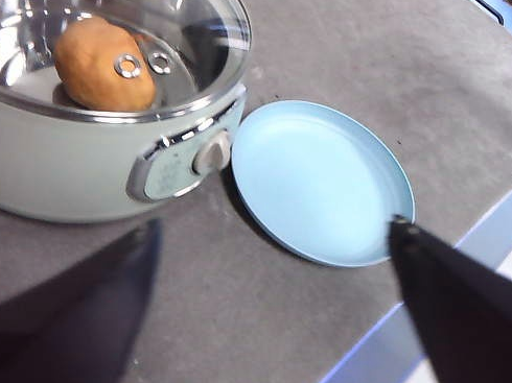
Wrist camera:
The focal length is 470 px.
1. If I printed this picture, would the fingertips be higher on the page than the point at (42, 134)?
No.
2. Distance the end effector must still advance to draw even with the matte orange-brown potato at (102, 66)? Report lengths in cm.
23.5
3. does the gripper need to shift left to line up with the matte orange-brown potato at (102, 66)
Yes.
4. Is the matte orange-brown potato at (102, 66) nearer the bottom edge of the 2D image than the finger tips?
No.
